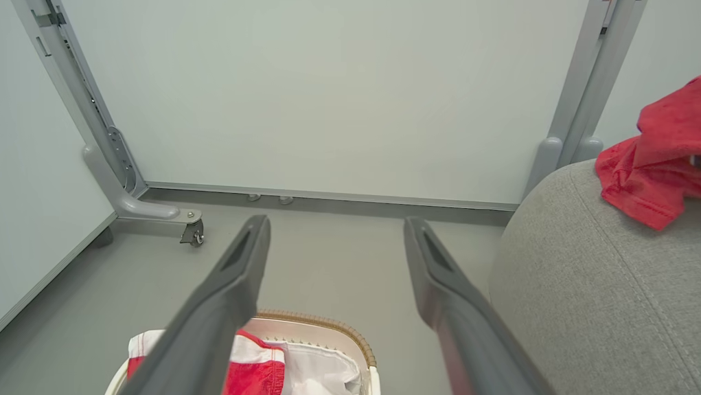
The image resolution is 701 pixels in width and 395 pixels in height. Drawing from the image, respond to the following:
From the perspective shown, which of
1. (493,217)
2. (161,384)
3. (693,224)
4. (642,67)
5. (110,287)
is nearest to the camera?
(161,384)

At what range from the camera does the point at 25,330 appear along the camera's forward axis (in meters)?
0.60

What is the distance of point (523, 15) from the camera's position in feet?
1.77

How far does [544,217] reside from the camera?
385 mm

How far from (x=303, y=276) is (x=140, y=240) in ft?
1.45

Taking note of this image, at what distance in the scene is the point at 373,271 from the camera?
0.69 meters

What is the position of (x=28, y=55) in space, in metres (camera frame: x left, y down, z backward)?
(0.569, -0.251, -0.535)

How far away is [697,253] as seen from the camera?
0.859 ft

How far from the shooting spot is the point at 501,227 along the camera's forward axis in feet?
2.58

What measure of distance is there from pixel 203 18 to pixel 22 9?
1.007 feet

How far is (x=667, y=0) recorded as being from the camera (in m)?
0.50

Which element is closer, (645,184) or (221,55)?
(645,184)

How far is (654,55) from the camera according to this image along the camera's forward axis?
54.8 centimetres

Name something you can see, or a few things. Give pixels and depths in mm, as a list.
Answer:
- frame posts (605, 55): 561 mm

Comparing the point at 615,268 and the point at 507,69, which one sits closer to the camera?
the point at 615,268

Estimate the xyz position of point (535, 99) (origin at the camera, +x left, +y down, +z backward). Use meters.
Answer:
(-0.322, -0.172, -0.611)

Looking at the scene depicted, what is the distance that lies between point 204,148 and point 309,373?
55.3 centimetres

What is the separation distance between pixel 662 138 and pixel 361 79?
45.7 cm
